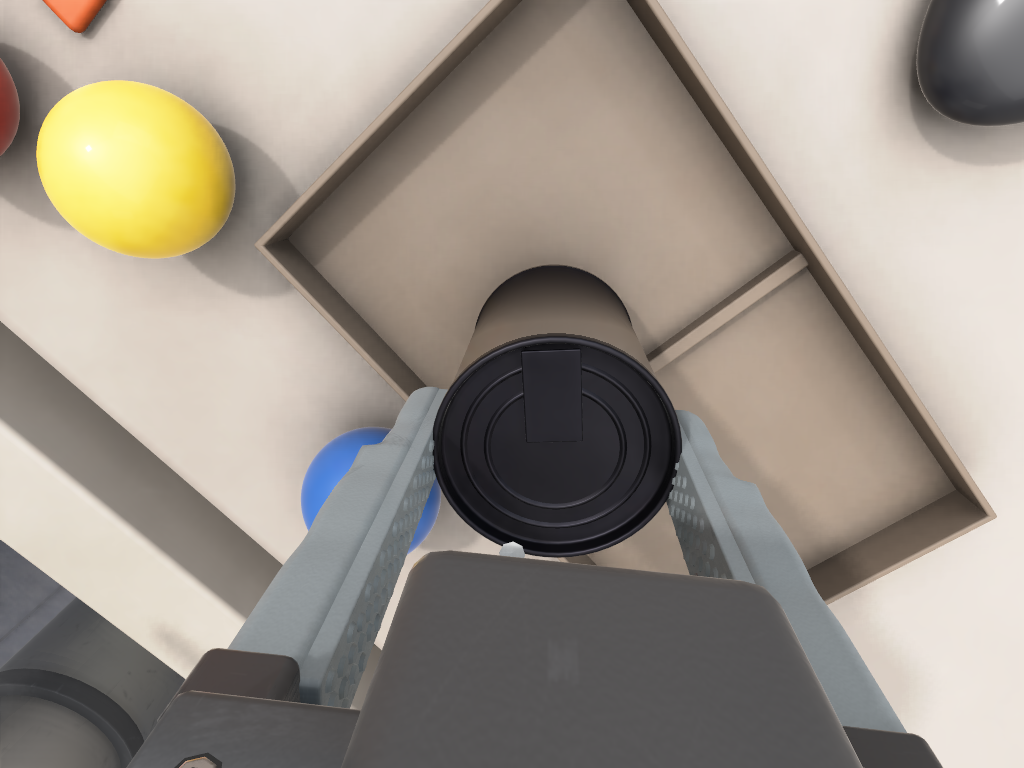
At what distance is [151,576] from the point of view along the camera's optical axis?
1.252 feet

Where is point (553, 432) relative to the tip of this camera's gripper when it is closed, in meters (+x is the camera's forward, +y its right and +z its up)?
(-0.027, -0.002, 0.000)

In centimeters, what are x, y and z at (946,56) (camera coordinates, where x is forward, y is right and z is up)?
(18.6, 14.0, 10.6)

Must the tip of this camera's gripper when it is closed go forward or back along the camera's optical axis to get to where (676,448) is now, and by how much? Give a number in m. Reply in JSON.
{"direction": "back", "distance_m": 0.029}

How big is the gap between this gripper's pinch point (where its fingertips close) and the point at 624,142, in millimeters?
117

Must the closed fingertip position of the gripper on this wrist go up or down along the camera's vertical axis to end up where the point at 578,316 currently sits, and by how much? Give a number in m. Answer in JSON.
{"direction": "up", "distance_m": 0.030}

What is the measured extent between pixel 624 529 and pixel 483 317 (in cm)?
8.2

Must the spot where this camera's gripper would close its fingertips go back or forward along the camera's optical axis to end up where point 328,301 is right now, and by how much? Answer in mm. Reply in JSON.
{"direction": "forward", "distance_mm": 65}

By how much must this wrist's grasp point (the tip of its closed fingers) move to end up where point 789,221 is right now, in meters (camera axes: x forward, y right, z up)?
(0.038, 0.087, 0.070)

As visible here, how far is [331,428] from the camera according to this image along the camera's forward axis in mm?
274

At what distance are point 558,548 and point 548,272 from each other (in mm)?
97

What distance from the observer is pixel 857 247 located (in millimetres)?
228

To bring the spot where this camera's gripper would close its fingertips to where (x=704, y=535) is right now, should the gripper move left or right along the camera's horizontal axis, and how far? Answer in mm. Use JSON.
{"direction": "right", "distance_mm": 27}

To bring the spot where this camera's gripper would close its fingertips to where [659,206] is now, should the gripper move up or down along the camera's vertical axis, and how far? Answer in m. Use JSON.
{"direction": "up", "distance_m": 0.081}

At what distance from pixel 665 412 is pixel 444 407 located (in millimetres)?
53

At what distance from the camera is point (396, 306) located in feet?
0.81

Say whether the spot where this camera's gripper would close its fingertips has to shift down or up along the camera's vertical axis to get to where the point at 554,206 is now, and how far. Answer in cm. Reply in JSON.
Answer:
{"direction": "up", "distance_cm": 8.2}

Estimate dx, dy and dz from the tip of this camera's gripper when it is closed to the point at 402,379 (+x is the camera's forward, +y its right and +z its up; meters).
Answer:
(0.075, -0.058, 0.014)

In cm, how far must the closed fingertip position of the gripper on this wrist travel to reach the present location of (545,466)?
2.3

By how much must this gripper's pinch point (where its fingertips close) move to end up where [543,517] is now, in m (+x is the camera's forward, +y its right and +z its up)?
(-0.015, -0.004, -0.024)
